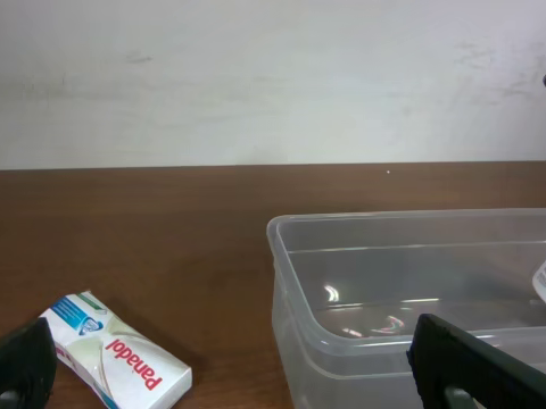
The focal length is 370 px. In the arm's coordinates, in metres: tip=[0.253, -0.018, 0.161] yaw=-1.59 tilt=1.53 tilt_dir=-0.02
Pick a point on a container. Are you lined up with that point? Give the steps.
Container: pixel (375, 268)
Spot straight below the gripper: below the image
Gap right in the image ≈ 0.131 m
Gap up in the image ≈ 0.194 m
Image right, in the arm's axes = (cos(yaw), sin(yaw)) = (cos(-1.59), sin(-1.59)) = (-0.019, -1.000)
Image up, in the arm's axes = (-sin(yaw), cos(yaw)) = (1.000, -0.019)
Move = gap right · image right + gap up · image up = 0.131 · (-0.019, -1.000) + 0.194 · (1.000, -0.019) = (0.192, -0.135) m
New position = tip + move = (0.253, -0.018) + (0.192, -0.135) = (0.445, -0.153) m
Distance to move = √(0.192² + (-0.135)²) = 0.235 m
Lined up (within 0.02 m)? 0.235 ≥ 0.02, so no
